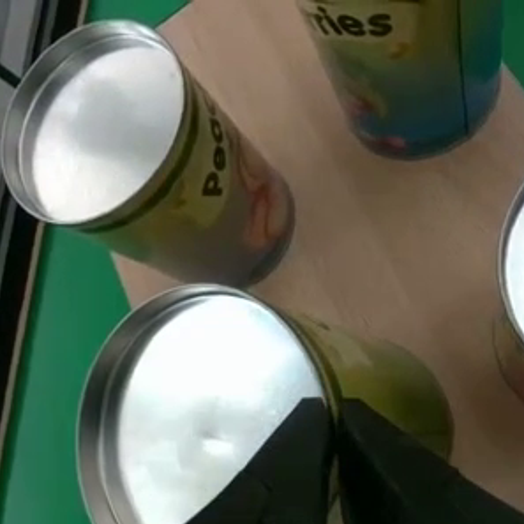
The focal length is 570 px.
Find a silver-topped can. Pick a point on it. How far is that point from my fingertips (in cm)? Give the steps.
Where the fingertips would meet: at (333, 422), depth ≈ 11.0 cm
Silver-topped can: at (136, 168), depth ≈ 16.4 cm
Forward = object depth − fingertip depth = 16.4 − 11.0 = 5.4 cm
Right of the fingertips ≈ -5.1 cm
Down from the fingertips ≈ -6.3 cm
Total distance = √(forward² + right² + down²) = √(5.4² + (-5.1)² + (-6.3)²) = 9.7 cm
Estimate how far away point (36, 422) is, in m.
0.34
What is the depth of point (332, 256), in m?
0.24
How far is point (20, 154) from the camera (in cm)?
18.4
